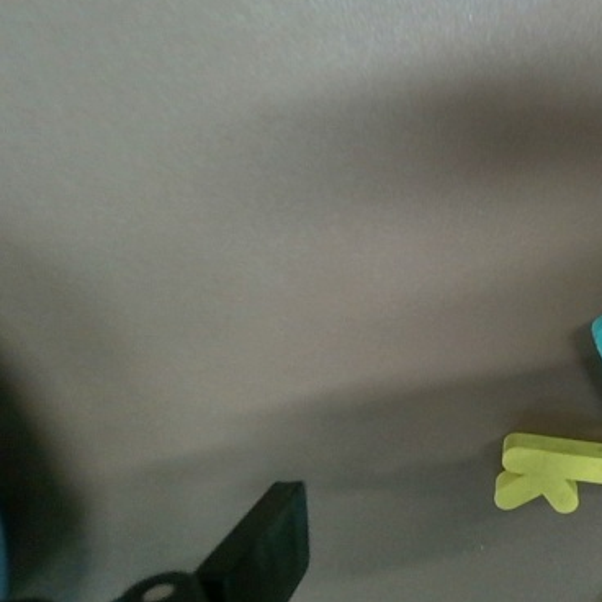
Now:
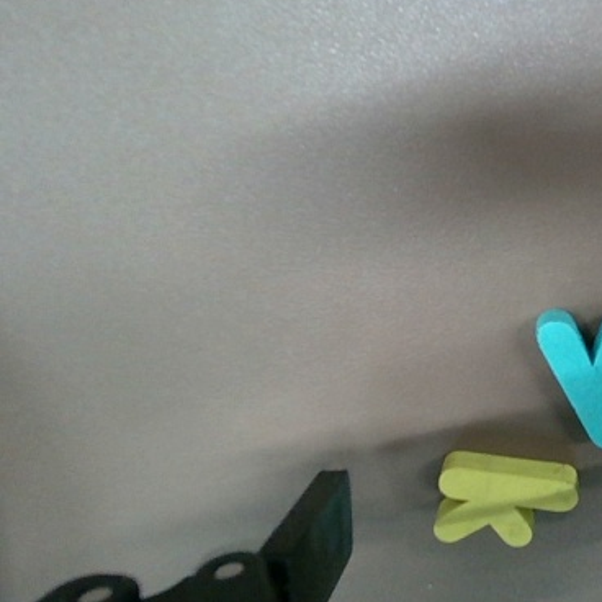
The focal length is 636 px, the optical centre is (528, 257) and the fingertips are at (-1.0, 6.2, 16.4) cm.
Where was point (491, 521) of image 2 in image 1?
[544, 491]
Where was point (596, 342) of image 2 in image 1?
out of view
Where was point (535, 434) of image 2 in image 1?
[579, 412]
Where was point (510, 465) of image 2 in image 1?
[560, 445]
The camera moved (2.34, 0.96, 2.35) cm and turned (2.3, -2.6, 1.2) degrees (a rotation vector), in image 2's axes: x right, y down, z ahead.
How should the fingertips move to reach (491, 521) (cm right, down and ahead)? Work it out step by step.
Match in image 1: (544, 491)
Lens distortion: small
Corrected for the turn = (544, 491) rotated by (-2.3, 2.6, -1.2) degrees = (579, 520)
Shift in x = 579 - 491 = 88 px
Pixels from centre = 579 - 528 = 51 px
Depth = (focal length * move right - pixels from centre * move ahead) / shift = (636 * 2.34 - 51 * 2.35) / 88 = (1488.24 - 119.85) / 88 = 1368.39 / 88 = 15.5 cm
Right of the camera = (x - centre x) * depth / focal length = (491 - 528) * 15.5 / 636 = -0.9 cm
Down from the camera = (y - centre y) * depth / focal length = (521 - 257) * 15.5 / 636 = 6.4 cm
From the fingertips = (right, down, depth) - fingertips = (-0.9, 6.4, 15.5) - (-1.0, 6.2, 16.4) = (0.1, 0.2, -0.9) cm
Would closing now pinch that exact spot? yes
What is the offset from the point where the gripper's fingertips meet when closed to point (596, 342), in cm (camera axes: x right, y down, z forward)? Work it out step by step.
Match in image 1: out of view, so can't triangulate
Estimated depth: about 14.6 cm
Right of the camera = (x - centre x) * depth / focal length = (596 - 528) * 14.6 / 636 = 1.6 cm
Down from the camera = (y - centre y) * depth / focal length = (342 - 257) * 14.6 / 636 = 2.0 cm
From the fingertips = (right, down, depth) - fingertips = (1.6, 2.0, 14.6) - (-1.0, 6.2, 16.4) = (2.6, -4.2, -1.8) cm
Would closing now pinch that exact spot? no
